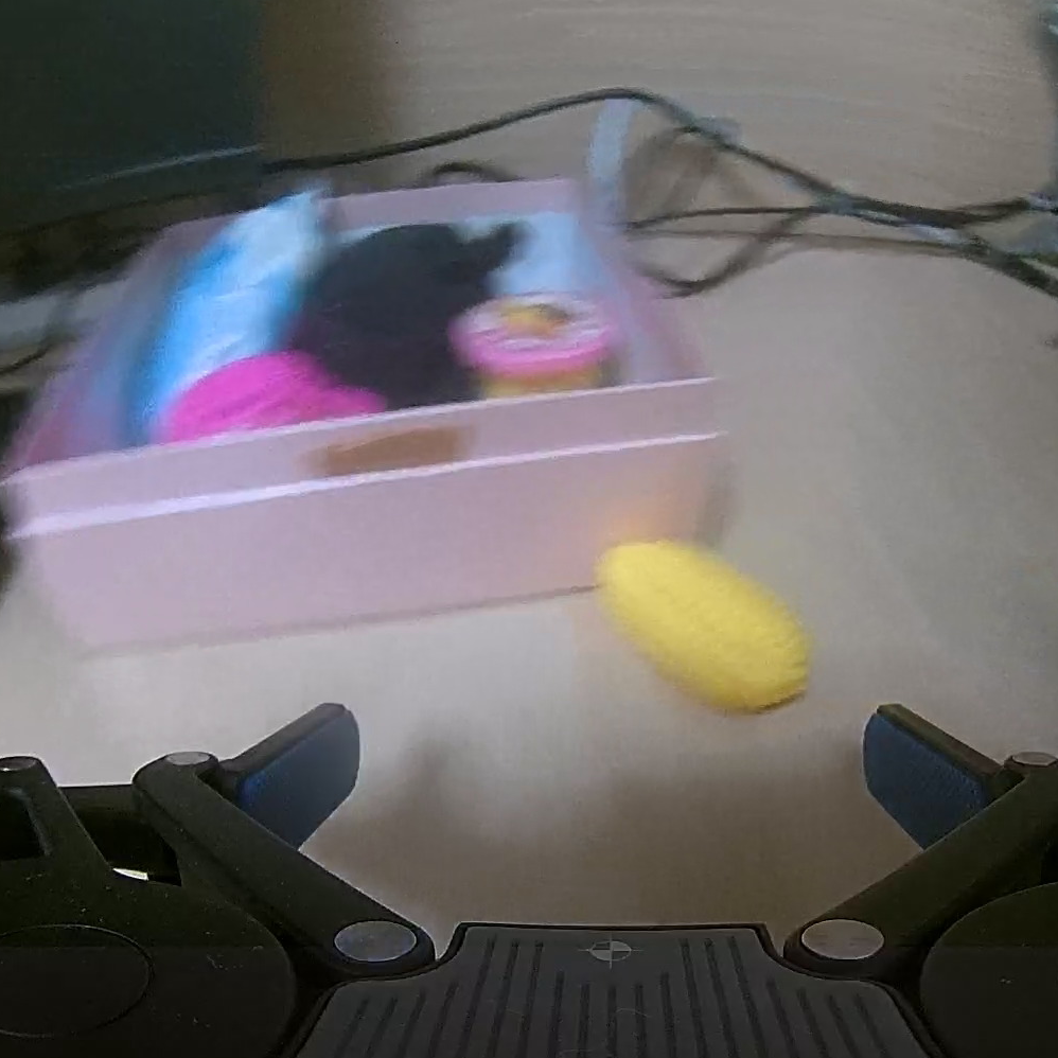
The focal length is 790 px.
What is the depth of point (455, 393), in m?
0.26
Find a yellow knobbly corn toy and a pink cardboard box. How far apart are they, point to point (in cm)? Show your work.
Yellow knobbly corn toy: at (707, 626), depth ≈ 19.0 cm
Pink cardboard box: at (373, 519), depth ≈ 19.6 cm
Offset across the image ≈ 8.9 cm
Depth offset = 19.6 - 19.0 = 0.6 cm
Straight-line distance = sqrt(offset across the image^2 + depth offset^2) = sqrt(8.9^2 + 0.6^2) = 8.9 cm
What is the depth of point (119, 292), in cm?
24.6
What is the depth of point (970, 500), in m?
0.27
